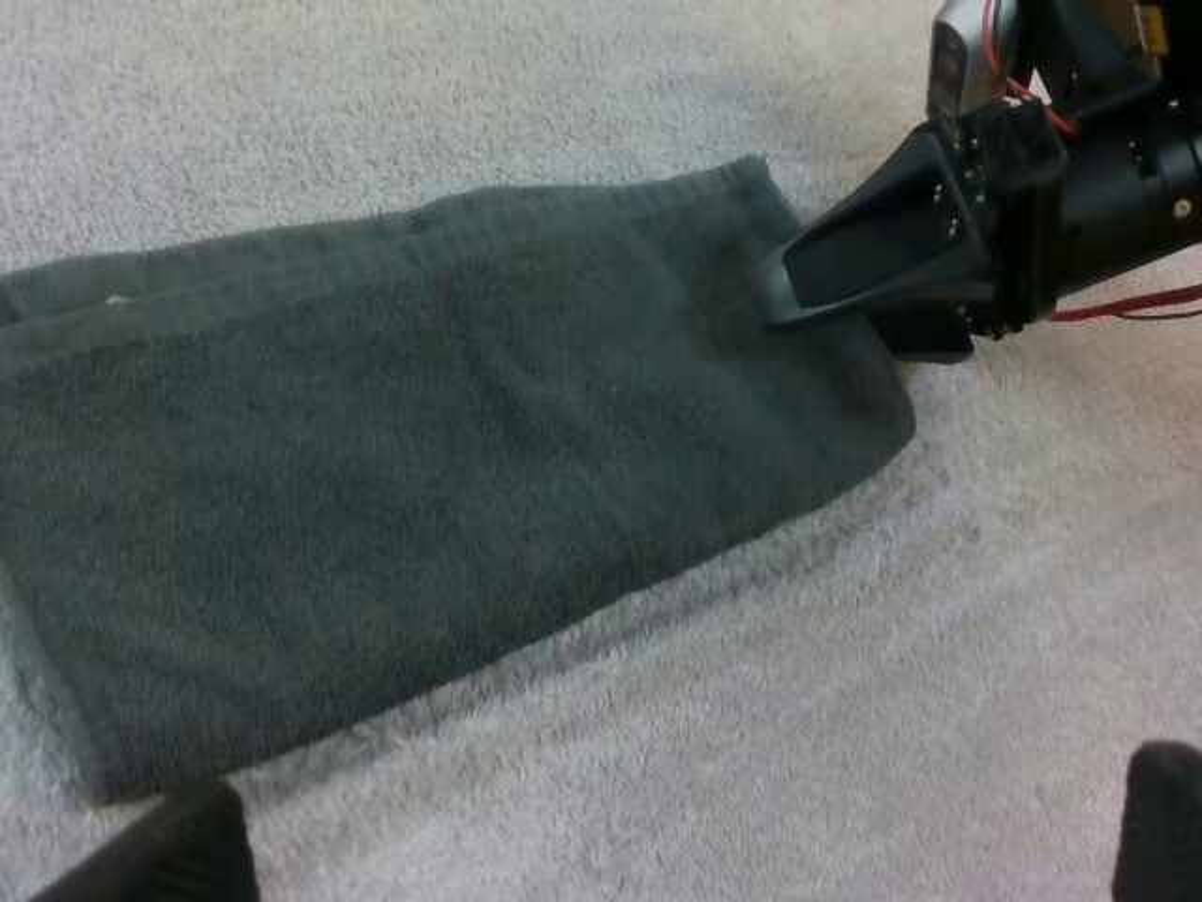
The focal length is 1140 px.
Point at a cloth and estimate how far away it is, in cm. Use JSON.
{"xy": [327, 468], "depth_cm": 30.3}
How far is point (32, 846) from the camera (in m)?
0.246
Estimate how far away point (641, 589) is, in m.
0.336
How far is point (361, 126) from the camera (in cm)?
35.3
